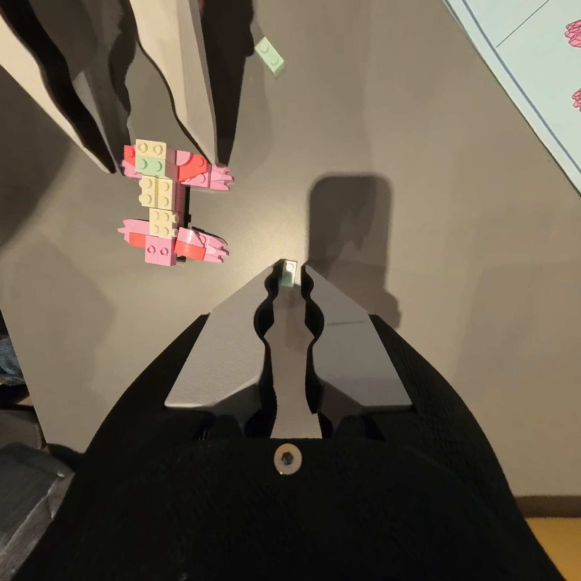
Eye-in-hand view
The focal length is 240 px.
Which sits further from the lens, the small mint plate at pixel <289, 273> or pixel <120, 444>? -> small mint plate at pixel <289, 273>
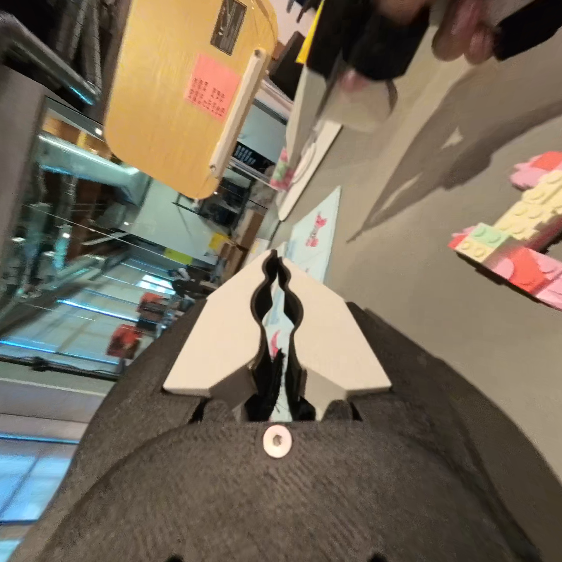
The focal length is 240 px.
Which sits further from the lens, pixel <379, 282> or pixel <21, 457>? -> pixel <21, 457>
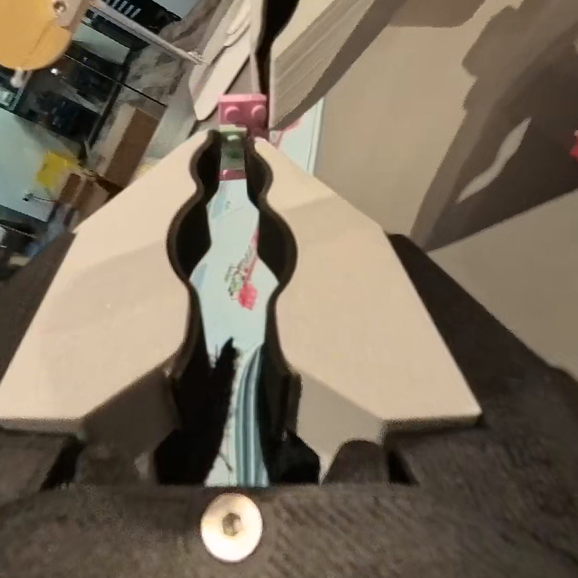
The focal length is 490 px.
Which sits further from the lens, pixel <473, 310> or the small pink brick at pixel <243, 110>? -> small pink brick at pixel <243, 110>
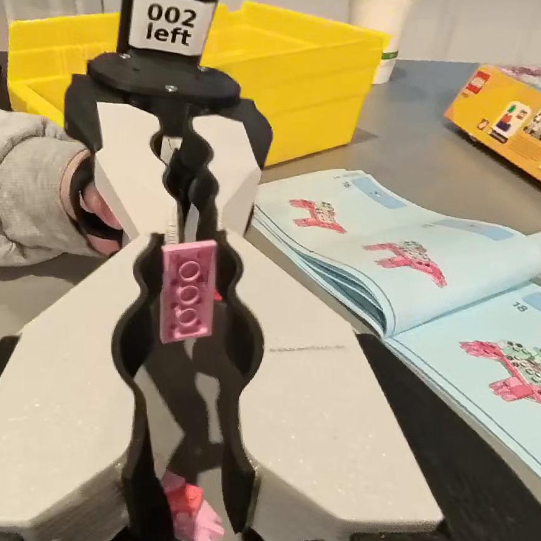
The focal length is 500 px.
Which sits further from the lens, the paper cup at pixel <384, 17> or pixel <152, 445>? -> paper cup at pixel <384, 17>
